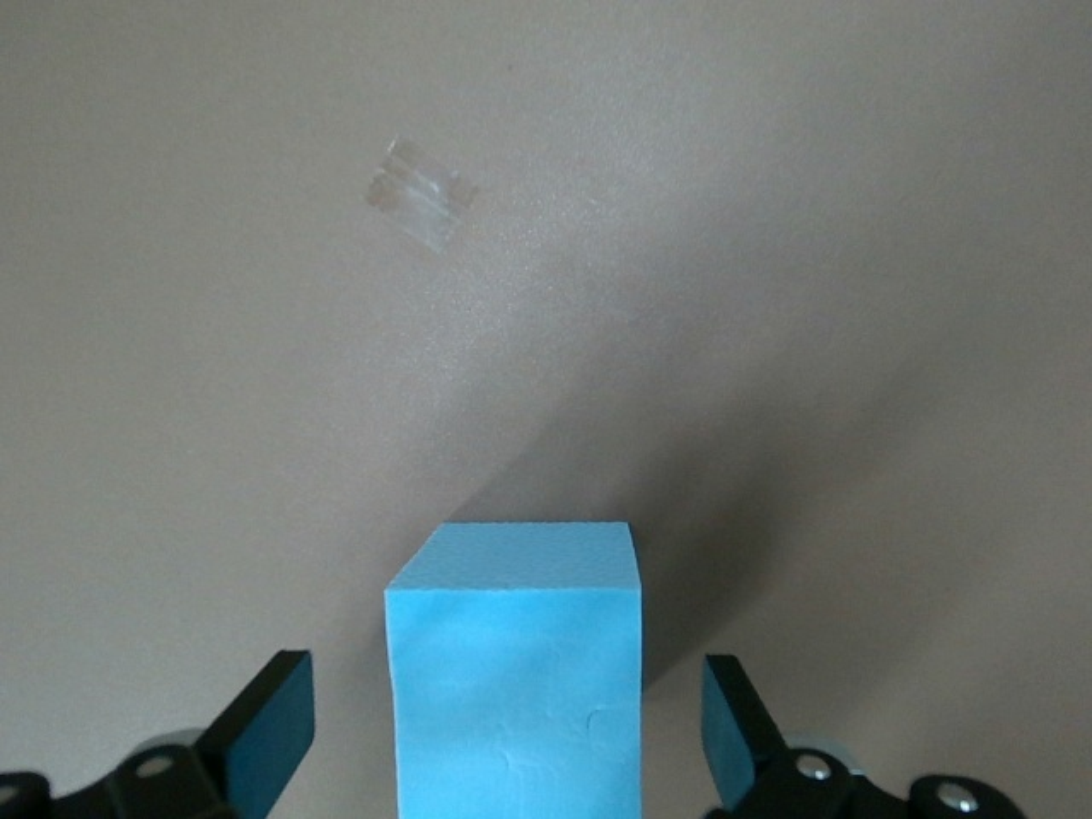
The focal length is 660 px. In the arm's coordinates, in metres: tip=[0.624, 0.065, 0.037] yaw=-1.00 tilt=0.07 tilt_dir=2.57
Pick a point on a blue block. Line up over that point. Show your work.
Blue block: pixel (514, 618)
Where the gripper would land: (509, 666)
Gap right in the image: about 0.004 m
Gap up in the image: about 0.019 m
Image right, in the arm's axes = (cos(yaw), sin(yaw)) = (cos(-1.00), sin(-1.00)) = (0.540, -0.841)
Image up, in the arm's axes = (-sin(yaw), cos(yaw)) = (0.841, 0.540)
Move = gap right * image right + gap up * image up = 0.004 * (0.540, -0.841) + 0.019 * (0.841, 0.540) = (0.018, 0.007) m
Target = tip + move = (0.624, 0.065) + (0.018, 0.007) = (0.642, 0.072) m
Distance to move = sqrt(0.018^2 + 0.007^2) = 0.019 m
Lined up already (within 0.02 m)? 0.019 < 0.02, so yes
